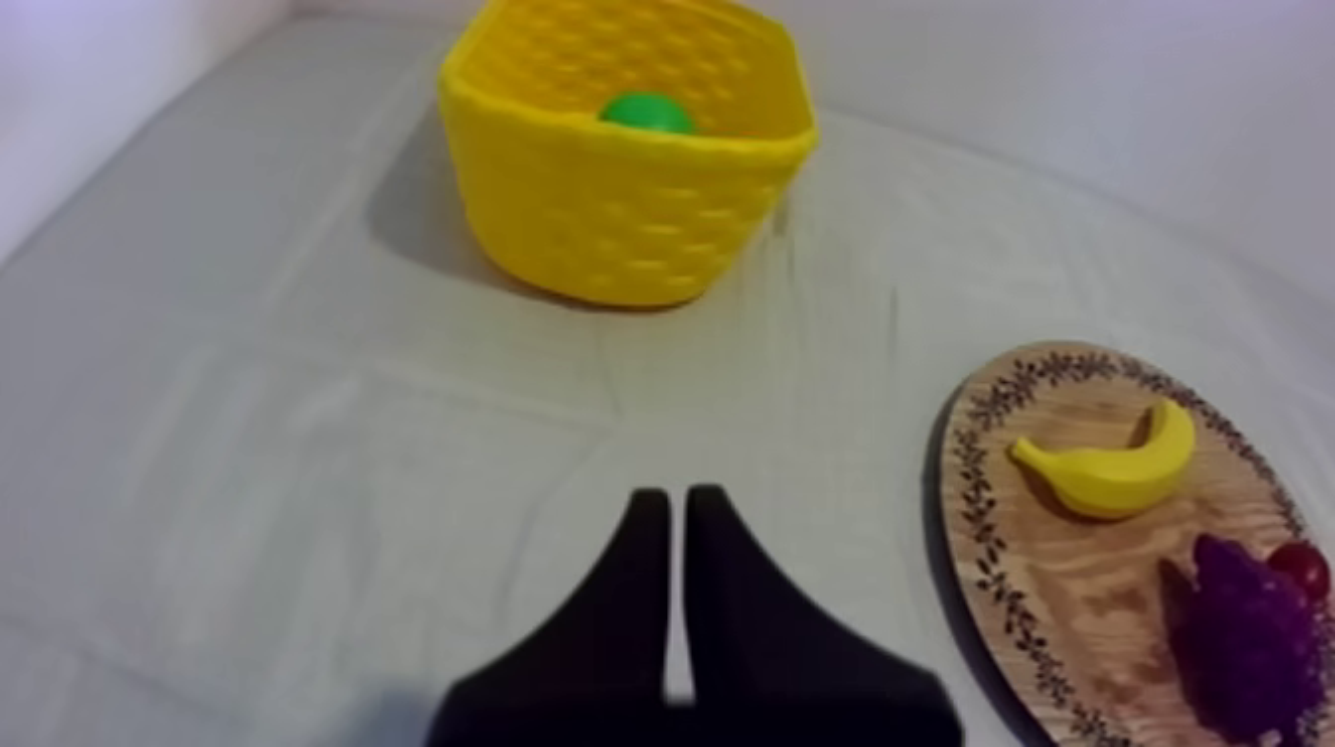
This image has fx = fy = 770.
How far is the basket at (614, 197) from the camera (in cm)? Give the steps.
Actual span: about 17.8 cm
Edges: (451, 154), (807, 154)
Span in the image = 807 - 451 = 356 px
Depth = focal length * actual span / span in the image = 770 * 17.8 / 356 = 38.5 cm
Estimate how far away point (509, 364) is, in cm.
39.1
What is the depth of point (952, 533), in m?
0.345
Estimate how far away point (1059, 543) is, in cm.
36.4
